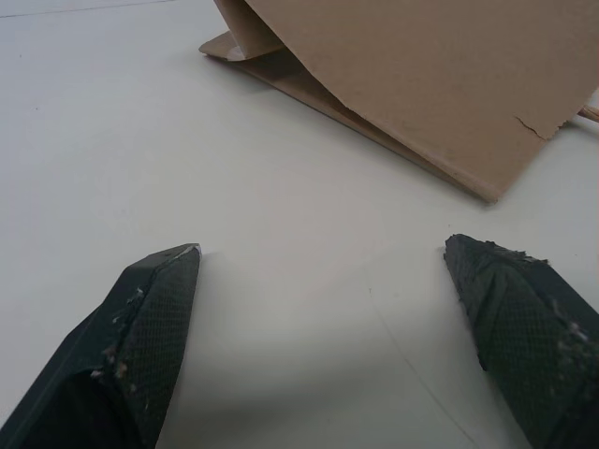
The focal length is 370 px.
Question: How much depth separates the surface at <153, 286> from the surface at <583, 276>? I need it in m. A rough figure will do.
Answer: 0.03

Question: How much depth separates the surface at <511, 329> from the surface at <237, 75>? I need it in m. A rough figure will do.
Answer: 0.10

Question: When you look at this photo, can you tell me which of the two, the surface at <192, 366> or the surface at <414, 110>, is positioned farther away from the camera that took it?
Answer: surface at <414, 110>

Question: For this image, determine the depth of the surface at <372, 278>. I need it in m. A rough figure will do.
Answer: 0.10

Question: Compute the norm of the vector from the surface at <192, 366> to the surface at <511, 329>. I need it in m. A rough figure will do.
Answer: 0.07

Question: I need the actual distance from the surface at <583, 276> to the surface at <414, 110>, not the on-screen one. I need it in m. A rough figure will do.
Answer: 0.07

